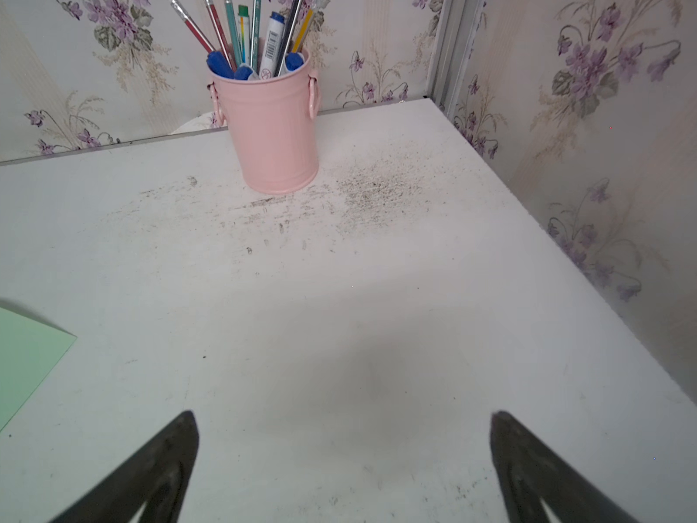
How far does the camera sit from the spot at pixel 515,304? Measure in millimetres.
256 mm
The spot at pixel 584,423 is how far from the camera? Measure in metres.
0.206 m
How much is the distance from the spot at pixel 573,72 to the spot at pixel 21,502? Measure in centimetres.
54.9 cm
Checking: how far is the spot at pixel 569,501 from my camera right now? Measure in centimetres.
6.6 cm
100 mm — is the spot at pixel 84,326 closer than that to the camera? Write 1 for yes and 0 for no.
0
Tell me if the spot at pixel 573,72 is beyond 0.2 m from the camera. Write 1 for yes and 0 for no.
1
